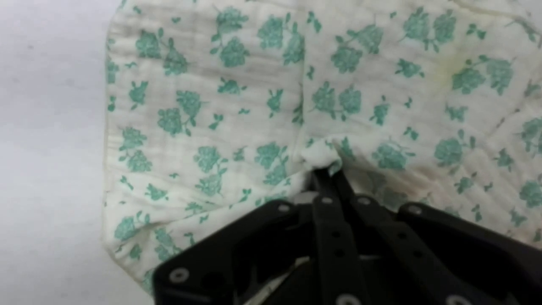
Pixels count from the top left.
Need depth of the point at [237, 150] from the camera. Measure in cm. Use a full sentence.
Looking through the camera, the point at [237, 150] is about 16.4 cm away.

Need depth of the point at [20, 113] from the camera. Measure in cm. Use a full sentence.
Looking through the camera, the point at [20, 113] is about 16.0 cm away.

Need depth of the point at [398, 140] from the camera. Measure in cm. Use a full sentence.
Looking through the camera, the point at [398, 140] is about 15.2 cm away.

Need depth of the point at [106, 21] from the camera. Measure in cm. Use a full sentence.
Looking through the camera, the point at [106, 21] is about 14.8 cm away.

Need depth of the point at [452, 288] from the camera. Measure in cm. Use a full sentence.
Looking through the camera, the point at [452, 288] is about 7.3 cm away.

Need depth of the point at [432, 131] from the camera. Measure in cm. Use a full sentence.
Looking through the camera, the point at [432, 131] is about 15.3 cm away.

